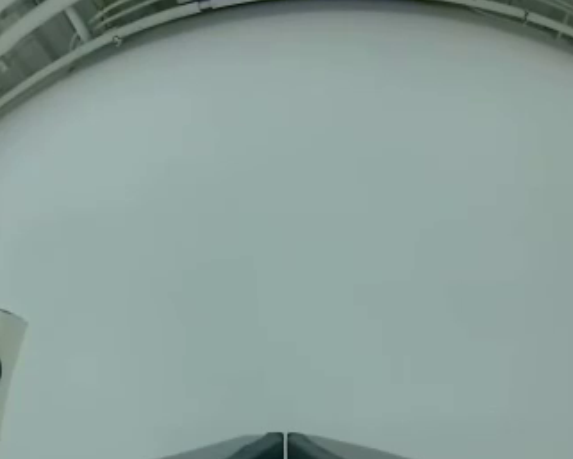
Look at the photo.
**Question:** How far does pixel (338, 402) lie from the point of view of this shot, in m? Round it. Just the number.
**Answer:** 0.26

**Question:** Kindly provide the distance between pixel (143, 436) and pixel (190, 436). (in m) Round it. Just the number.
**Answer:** 0.07

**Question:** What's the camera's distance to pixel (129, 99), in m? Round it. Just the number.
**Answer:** 0.73

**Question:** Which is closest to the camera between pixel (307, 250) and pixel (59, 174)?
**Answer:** pixel (307, 250)

